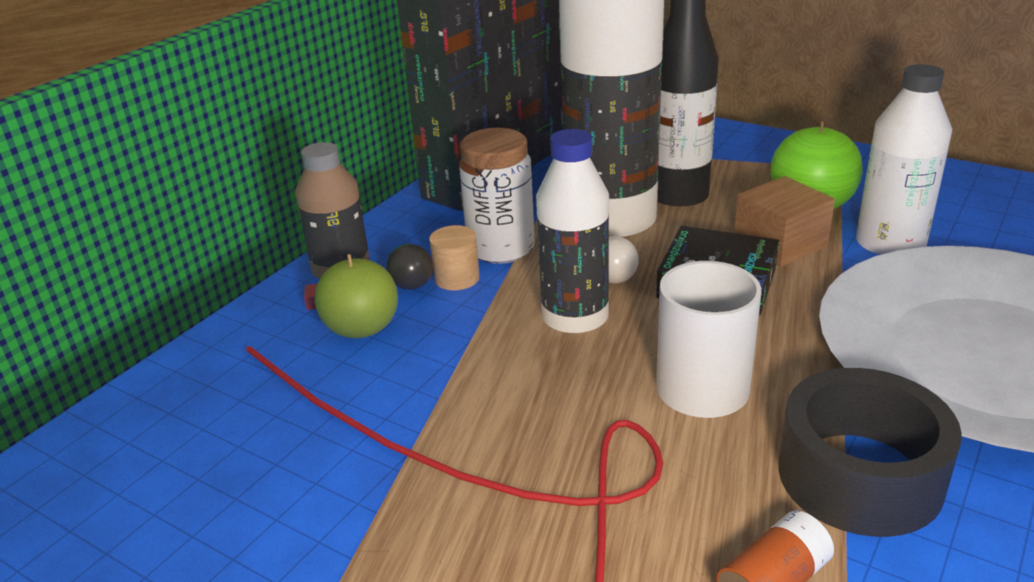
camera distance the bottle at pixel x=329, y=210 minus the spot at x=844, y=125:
-0.315 metres
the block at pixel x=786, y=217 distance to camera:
0.767 metres
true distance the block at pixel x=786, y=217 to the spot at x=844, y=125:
0.385 metres
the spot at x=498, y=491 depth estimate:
0.586 metres
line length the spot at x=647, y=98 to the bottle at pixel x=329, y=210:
0.287 metres
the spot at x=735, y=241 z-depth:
0.776 metres
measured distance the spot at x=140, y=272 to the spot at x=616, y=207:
0.524 metres
